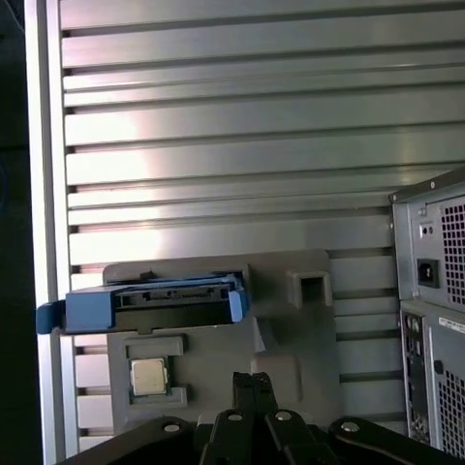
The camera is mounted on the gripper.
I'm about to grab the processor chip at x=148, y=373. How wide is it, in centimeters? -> 3.2 centimeters
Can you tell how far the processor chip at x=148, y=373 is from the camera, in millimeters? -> 350 millimeters
